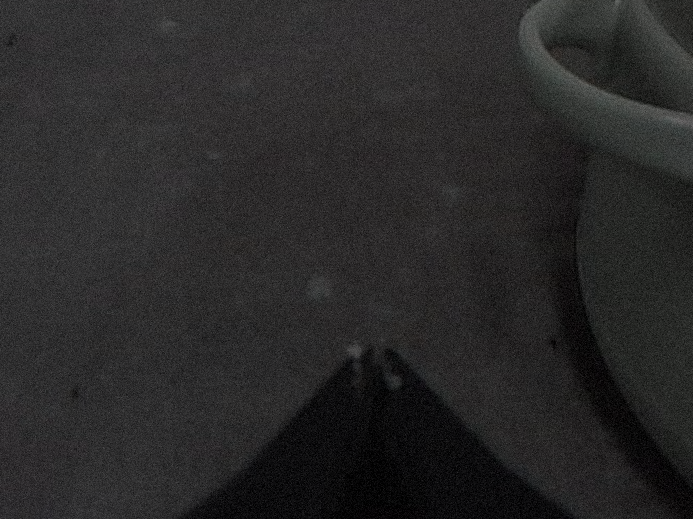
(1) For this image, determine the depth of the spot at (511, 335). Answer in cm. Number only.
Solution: 31.1
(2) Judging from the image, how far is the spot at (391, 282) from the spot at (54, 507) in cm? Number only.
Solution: 12.9
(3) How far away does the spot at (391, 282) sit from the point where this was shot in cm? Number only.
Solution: 33.4
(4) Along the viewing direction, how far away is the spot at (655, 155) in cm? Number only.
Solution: 17.8
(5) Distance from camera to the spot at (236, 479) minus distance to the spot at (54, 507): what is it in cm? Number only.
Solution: -16.8
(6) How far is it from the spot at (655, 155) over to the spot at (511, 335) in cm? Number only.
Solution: 14.1
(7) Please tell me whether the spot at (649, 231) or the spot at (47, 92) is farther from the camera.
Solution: spot at (47, 92)
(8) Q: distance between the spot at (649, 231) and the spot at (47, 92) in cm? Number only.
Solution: 31.1
